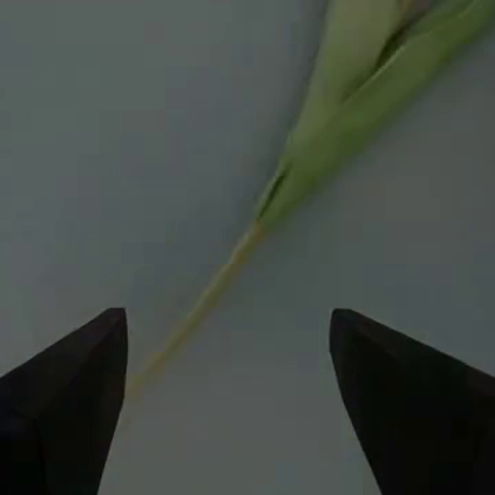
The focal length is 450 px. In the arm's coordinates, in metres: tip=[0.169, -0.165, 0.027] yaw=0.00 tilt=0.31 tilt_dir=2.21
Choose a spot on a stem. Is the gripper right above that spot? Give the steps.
Stem: at (189, 325)
Going straight down, the gripper lands at: (245, 293)
Error right in the picture: about -0.019 m
Error up in the picture: about -0.011 m
Picture right, in the arm's axes = (cos(yaw), sin(yaw)) = (cos(0.00), sin(0.00)) = (1.000, 0.000)
Picture up, in the arm's axes = (-sin(yaw), cos(yaw)) = (0.000, 1.000)
Move = error right * picture right + error up * picture up = -0.019 * (1.000, 0.000) + (-0.011) * (0.000, 1.000) = (-0.019, -0.011) m
Goal = tip + move = (0.169, -0.165) + (-0.019, -0.011) = (0.150, -0.176) m
Distance to move = sqrt((-0.019)^2 + (-0.011)^2) = 0.022 m
Lined up (within 0.02 m)? 0.022 >= 0.02, so no
